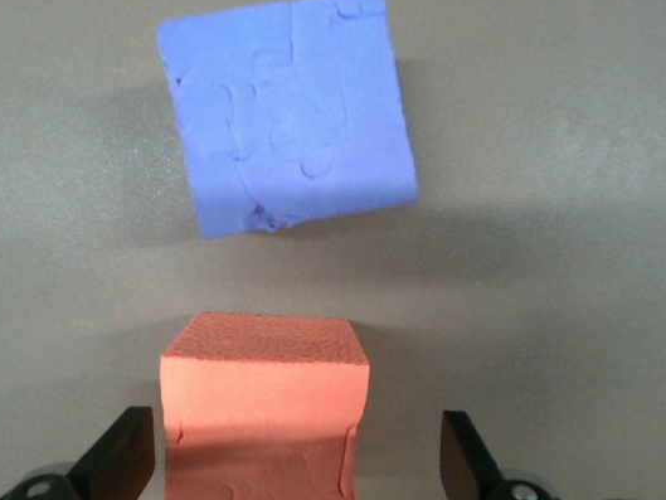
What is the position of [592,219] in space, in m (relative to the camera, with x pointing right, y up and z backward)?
(0.107, 0.012, -0.202)

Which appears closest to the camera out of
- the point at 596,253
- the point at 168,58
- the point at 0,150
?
the point at 168,58

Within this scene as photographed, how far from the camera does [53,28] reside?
0.179 m

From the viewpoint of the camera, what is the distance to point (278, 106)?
0.428ft

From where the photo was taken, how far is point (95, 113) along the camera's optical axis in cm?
18.2

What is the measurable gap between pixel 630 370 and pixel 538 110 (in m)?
0.118

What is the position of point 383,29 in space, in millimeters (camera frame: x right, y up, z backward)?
(14, 59, -131)

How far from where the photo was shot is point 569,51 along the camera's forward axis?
19.6 cm

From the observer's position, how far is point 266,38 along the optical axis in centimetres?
12.9

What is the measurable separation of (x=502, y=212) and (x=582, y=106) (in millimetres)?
54

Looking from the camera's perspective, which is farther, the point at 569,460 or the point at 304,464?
the point at 569,460

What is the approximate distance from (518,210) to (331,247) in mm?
78

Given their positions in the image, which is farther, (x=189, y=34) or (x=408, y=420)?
(x=408, y=420)

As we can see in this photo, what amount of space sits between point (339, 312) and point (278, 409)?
6.3 centimetres

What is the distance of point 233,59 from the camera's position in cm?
12.8

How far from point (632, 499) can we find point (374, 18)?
8.85 inches

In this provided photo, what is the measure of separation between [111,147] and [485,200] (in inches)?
5.81

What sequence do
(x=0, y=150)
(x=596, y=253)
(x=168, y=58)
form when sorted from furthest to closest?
(x=596, y=253) → (x=0, y=150) → (x=168, y=58)

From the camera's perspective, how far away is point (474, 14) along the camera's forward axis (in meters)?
0.192

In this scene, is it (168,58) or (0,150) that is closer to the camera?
(168,58)

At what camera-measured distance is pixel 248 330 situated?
0.169 meters

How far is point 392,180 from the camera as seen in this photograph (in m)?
0.135

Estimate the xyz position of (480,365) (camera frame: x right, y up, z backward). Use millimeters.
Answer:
(61, -48, -202)
